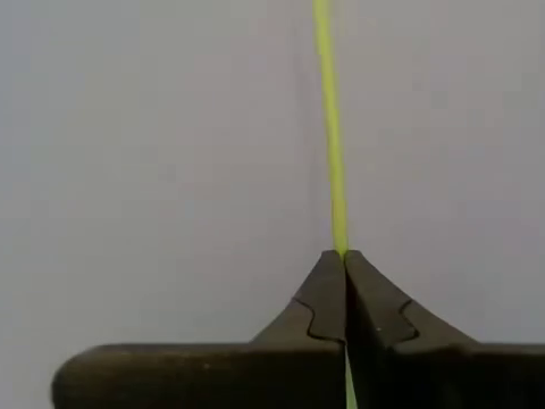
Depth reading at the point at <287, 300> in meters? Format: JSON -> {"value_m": 0.140}
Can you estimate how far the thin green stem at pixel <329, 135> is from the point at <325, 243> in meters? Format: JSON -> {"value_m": 0.044}
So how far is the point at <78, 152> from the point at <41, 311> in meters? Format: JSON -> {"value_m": 0.065}
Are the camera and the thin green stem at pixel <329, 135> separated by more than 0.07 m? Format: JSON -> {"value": true}
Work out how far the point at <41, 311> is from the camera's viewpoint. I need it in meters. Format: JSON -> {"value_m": 0.150}
